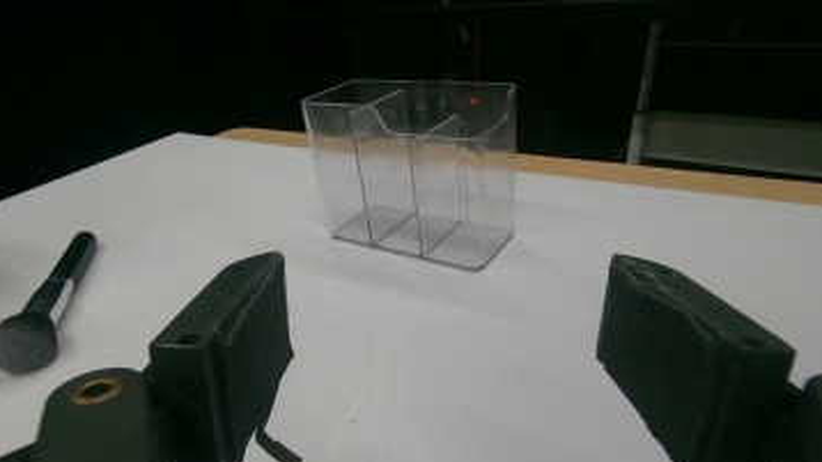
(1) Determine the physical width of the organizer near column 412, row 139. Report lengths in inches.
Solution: Approximately 5.2 inches.
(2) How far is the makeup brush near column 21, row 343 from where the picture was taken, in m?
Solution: Roughly 0.272 meters.
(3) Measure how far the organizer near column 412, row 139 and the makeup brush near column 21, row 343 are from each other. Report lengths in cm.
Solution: approx 24.5 centimeters
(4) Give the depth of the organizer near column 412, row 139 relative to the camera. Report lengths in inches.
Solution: It's about 11.3 inches away.
